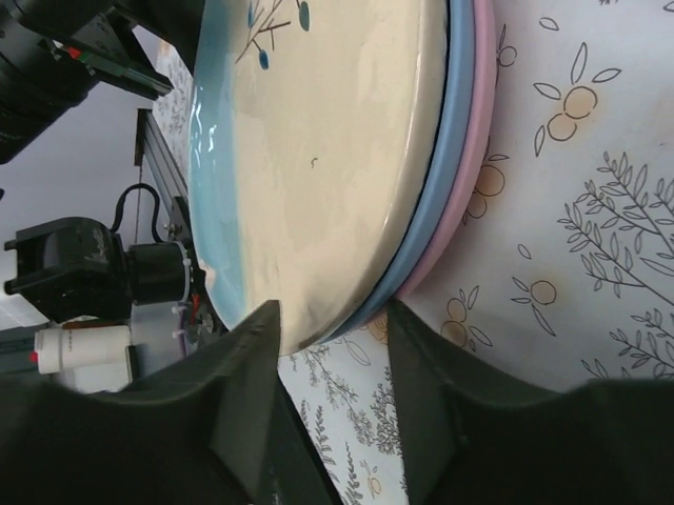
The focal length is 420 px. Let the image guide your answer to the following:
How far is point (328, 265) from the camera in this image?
0.491ft

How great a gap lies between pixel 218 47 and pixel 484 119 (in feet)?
0.578

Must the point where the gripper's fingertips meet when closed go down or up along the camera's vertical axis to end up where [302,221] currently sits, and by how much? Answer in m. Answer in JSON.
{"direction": "up", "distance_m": 0.033}

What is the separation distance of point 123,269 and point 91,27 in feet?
0.780

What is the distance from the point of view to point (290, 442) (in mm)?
286

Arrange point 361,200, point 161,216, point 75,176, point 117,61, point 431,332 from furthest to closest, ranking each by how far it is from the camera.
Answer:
point 75,176 → point 161,216 → point 117,61 → point 361,200 → point 431,332

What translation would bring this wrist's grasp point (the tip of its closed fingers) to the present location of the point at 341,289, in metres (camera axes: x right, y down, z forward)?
(0.003, -0.008, -0.008)

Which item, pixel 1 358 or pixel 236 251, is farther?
pixel 1 358

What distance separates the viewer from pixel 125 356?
2.805ft

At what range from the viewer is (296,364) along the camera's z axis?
273 mm

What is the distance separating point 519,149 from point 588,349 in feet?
0.219

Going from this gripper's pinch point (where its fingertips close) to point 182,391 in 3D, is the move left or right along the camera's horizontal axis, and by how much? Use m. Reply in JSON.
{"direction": "left", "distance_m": 0.024}

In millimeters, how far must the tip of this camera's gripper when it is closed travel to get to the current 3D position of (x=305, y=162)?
59

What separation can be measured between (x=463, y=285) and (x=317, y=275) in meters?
0.056

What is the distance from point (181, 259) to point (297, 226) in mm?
282

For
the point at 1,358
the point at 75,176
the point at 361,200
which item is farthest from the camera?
the point at 1,358

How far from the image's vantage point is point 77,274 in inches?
13.41

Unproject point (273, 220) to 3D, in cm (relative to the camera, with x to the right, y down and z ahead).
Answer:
(-2.9, -1.7, 18.9)

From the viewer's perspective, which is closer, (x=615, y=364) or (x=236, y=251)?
(x=615, y=364)

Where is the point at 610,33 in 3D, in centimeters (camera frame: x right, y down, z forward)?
(7.5, -6.2, 11.3)

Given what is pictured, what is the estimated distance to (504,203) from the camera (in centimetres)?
14.3

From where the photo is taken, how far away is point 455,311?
0.535 ft

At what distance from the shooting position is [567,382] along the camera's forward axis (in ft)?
0.423

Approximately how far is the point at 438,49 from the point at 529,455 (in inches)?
3.76

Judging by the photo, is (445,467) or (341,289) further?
(341,289)

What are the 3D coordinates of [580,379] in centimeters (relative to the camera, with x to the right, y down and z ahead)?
(7.5, 3.7, 12.6)

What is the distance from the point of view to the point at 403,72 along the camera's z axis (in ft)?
0.359
